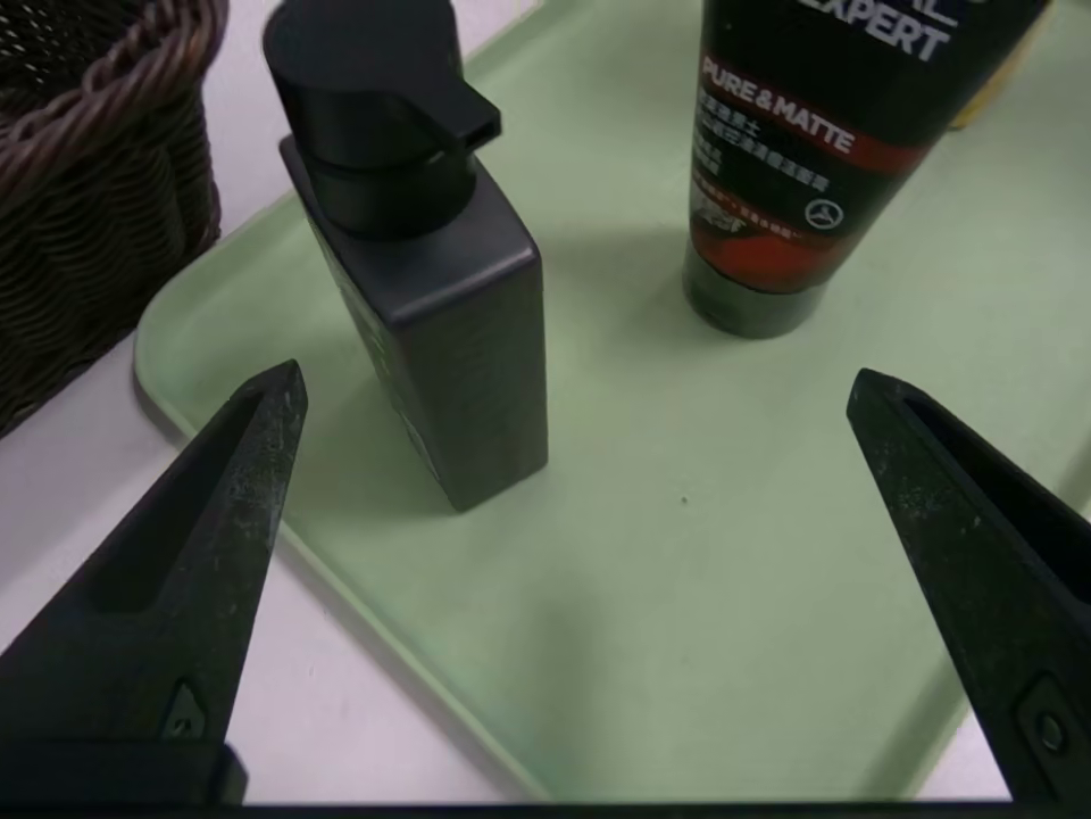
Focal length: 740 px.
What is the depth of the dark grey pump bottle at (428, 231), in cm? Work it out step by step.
Actual span ≈ 3.5 cm
Opposite edges: (333, 273), (505, 199)
Apparent span = sqrt((505 - 333)^2 + (273 - 199)^2) = 187 px
Depth = focal length * actual span / apparent span = 740 * 3.5 / 187 = 13.9 cm
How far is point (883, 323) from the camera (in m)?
0.24
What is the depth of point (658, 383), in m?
0.24
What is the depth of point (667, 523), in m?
0.22
